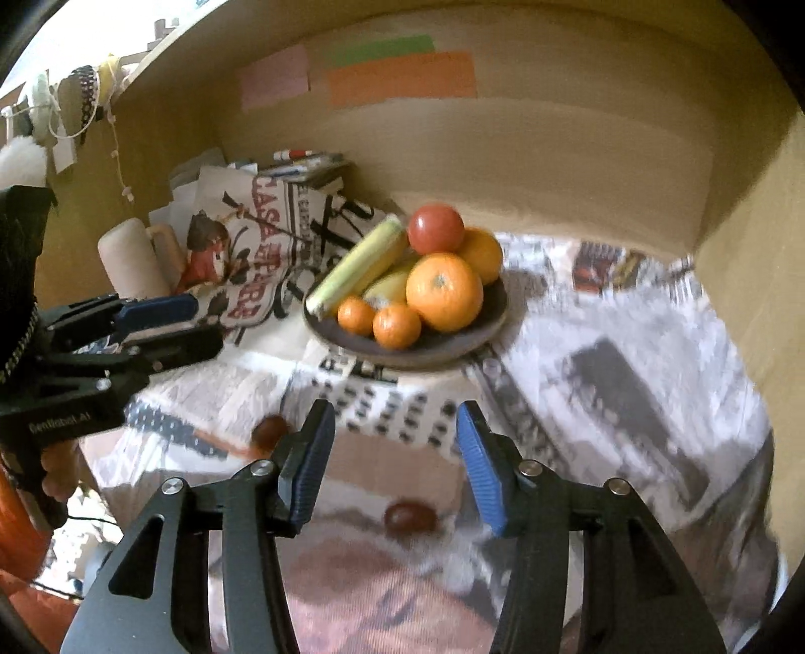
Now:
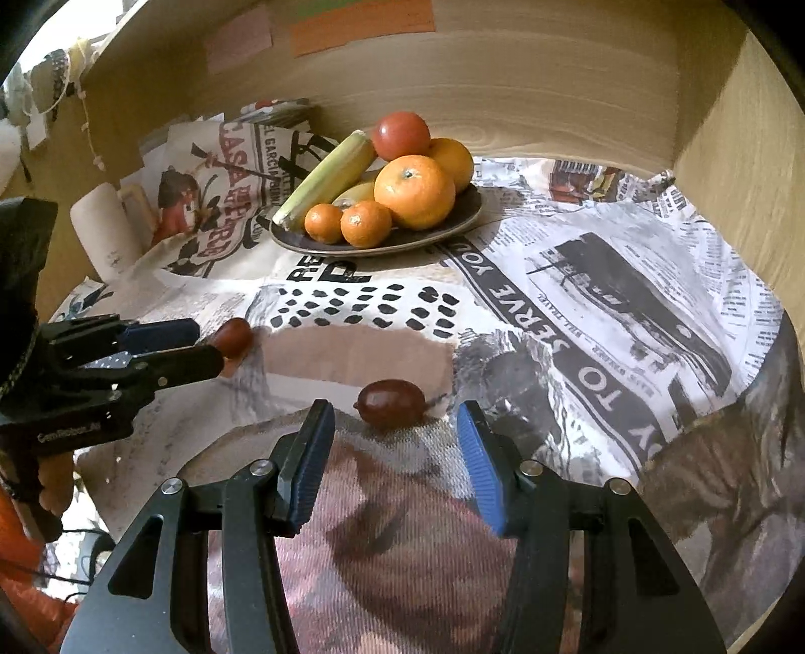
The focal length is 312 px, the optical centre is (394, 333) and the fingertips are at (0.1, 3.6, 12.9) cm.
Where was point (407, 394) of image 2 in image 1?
[423, 512]
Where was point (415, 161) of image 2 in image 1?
[448, 265]
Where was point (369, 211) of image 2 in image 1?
[400, 316]
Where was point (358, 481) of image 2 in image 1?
[380, 574]
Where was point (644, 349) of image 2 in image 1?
[630, 470]
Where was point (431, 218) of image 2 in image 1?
[459, 324]
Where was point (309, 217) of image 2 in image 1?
[342, 311]
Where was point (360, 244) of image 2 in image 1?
[390, 348]
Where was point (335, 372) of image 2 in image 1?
[363, 481]
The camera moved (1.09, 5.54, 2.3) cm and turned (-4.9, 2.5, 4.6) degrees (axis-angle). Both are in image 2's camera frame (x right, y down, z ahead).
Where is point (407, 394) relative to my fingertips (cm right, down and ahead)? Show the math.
In image 1: (423, 512)
Lens distortion: too large to triangulate
Depth by eye: about 12.4 cm
Right of the camera = (x - centre x) * depth / focal length = (407 - 394) * 12.4 / 312 = 0.5 cm
Down from the camera = (y - centre y) * depth / focal length = (394 - 333) * 12.4 / 312 = 2.4 cm
From the fingertips = (right, down, depth) - fingertips = (0.5, 2.4, 12.4) - (0.1, 3.6, 12.9) = (0.4, -1.2, -0.5) cm
Between the fingers? maybe
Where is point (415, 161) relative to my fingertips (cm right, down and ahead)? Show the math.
In image 1: (448, 265)
Lens distortion: too large to triangulate
Depth by eye: about 21.4 cm
Right of the camera: about 1.7 cm
Down from the camera: about -13.3 cm
From the fingertips = (right, down, depth) - fingertips = (1.7, -13.3, 21.4) - (0.1, 3.6, 12.9) = (1.6, -16.9, 8.5) cm
Between the fingers? no
